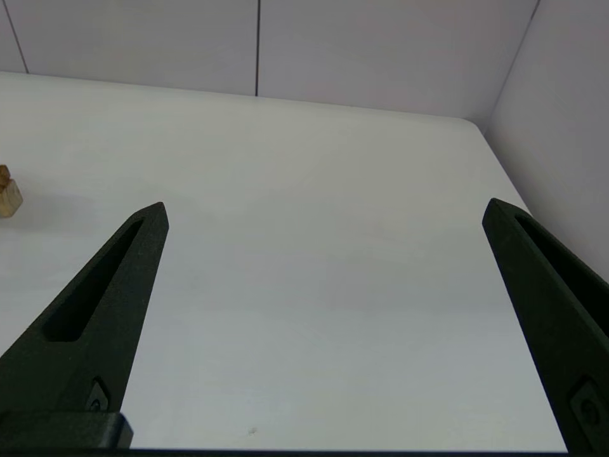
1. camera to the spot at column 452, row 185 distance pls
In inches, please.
20.3 inches.
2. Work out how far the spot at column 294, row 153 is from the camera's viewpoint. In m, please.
0.539 metres.
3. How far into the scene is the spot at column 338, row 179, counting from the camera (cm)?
49.9 centimetres.
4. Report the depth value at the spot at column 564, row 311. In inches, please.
3.4 inches.
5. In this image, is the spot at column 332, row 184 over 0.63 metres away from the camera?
No.
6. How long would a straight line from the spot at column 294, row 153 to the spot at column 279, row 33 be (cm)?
19.3 centimetres.
